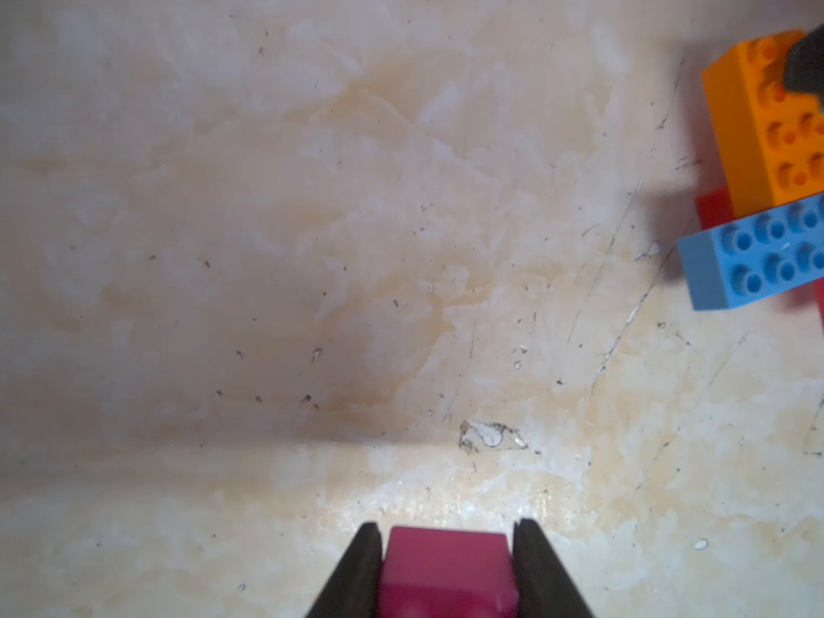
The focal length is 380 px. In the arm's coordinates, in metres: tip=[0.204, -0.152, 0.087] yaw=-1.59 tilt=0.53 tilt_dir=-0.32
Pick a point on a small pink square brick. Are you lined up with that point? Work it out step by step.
Small pink square brick: pixel (448, 584)
Spot straight below the gripper: (443, 542)
Offset right in the picture ≈ -0.002 m
Offset up in the picture ≈ -0.001 m
Picture right, in the arm's axes = (cos(yaw), sin(yaw)) = (cos(-1.59), sin(-1.59)) = (-0.019, -1.000)
Picture up, in the arm's axes = (-sin(yaw), cos(yaw)) = (1.000, -0.019)
Move = offset right × picture right + offset up × picture up = -0.002 × (-0.019, -1.000) + (-0.001) × (1.000, -0.019) = (-0.001, 0.002) m
Goal = tip + move = (0.204, -0.152) + (-0.001, 0.002) = (0.203, -0.150) m
Length of the move = √((-0.001)² + 0.002²) = 0.002 m
Lined up (within 0.02 m)? 0.002 < 0.02, so yes
